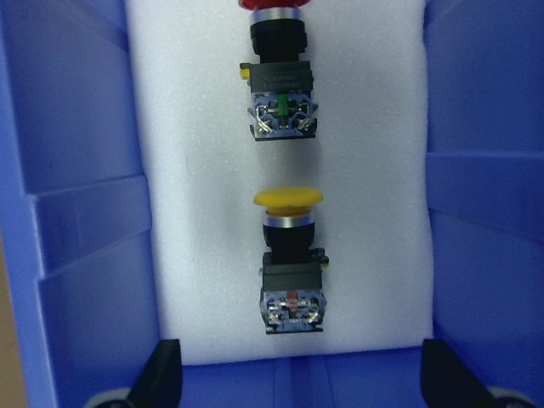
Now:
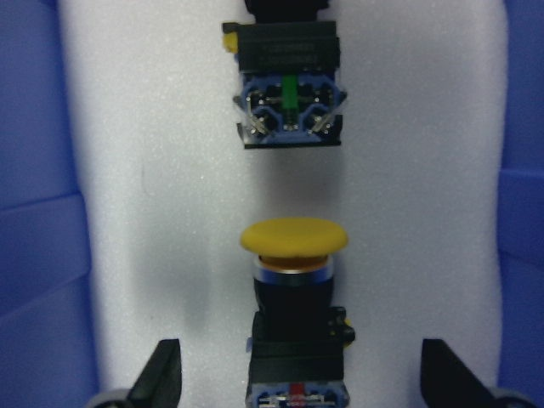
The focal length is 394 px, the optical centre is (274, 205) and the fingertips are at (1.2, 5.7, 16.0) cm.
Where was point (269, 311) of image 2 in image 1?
[273, 245]
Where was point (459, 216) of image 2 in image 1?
[400, 185]
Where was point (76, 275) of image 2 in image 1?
[141, 230]
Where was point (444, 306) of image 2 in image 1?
[392, 248]
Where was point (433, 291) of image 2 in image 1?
[385, 238]
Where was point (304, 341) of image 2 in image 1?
[296, 264]
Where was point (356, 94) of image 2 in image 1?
[327, 104]
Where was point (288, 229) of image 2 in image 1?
[284, 194]
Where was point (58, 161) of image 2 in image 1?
[131, 153]
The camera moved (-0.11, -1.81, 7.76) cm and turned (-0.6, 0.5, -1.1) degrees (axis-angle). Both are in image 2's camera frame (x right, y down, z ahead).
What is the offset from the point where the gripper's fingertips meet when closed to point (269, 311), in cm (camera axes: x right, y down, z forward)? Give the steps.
Match in image 1: (273, 245)
Lens distortion: small
Corrected for the turn = (273, 245) rotated by (0.6, -0.5, 1.1) degrees = (269, 241)
Shift in y = 241 - 311 = -70 px
Pixels from centre = 241 - 205 = 36 px
Depth = (focal length * move down - pixels from centre * move ahead) / shift = (394 * (-1.81) - 36 * 7.76) / (-70) = (-713.14 - 279.36) / (-70) = -992.5 / (-70) = 14.2 cm
Right of the camera = (x - centre x) * depth / focal length = (269 - 274) * 14.2 / 394 = -0.2 cm
Down from the camera = (y - centre y) * depth / focal length = (311 - 205) * 14.2 / 394 = 3.8 cm
From the fingertips = (right, down, depth) - fingertips = (-0.2, 3.8, 14.2) - (1.2, 5.7, 16.0) = (-1.4, -1.9, -1.8) cm
Would the fingertips close on that exact spot? no
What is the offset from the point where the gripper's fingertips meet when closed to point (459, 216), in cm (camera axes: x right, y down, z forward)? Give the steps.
Match in image 1: (400, 185)
Lens distortion: small
Corrected for the turn = (400, 185) rotated by (0.6, -0.5, 1.1) degrees = (397, 183)
Shift in x = 397 - 459 = -62 px
Pixels from centre = 397 - 274 = 123 px
Depth = (focal length * move right - pixels from centre * move ahead) / shift = (394 * (-0.11) - 123 * 7.76) / (-62) = (-43.34 - 954.48) / (-62) = -997.82 / (-62) = 16.1 cm
Right of the camera = (x - centre x) * depth / focal length = (459 - 274) * 16.1 / 394 = 7.6 cm
Down from the camera = (y - centre y) * depth / focal length = (216 - 205) * 16.1 / 394 = 0.4 cm
From the fingertips = (right, down, depth) - fingertips = (7.6, 0.4, 16.1) - (1.2, 5.7, 16.0) = (6.4, -5.3, 0.1) cm
Would the fingertips close on that exact spot? no
